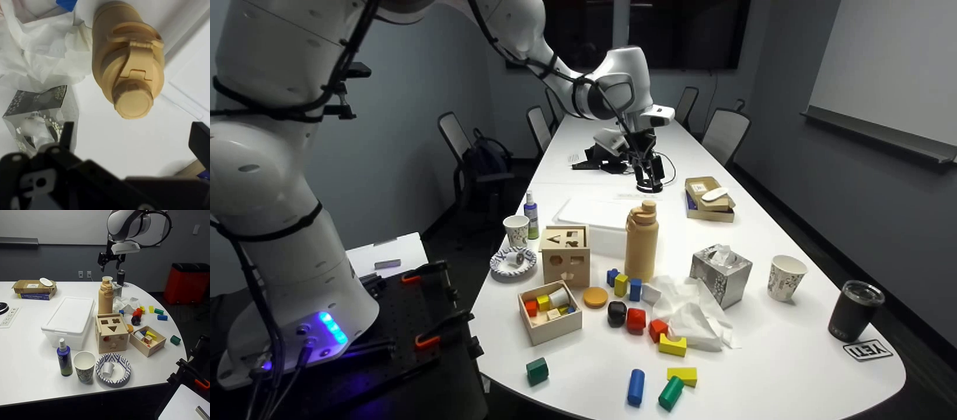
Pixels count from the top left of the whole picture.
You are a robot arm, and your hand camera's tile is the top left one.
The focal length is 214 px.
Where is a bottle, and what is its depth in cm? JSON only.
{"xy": [129, 58], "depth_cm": 20.9}
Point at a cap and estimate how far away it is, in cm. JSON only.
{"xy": [134, 104], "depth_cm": 21.3}
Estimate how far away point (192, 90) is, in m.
0.38
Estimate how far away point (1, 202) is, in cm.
8.1
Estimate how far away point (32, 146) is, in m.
0.42
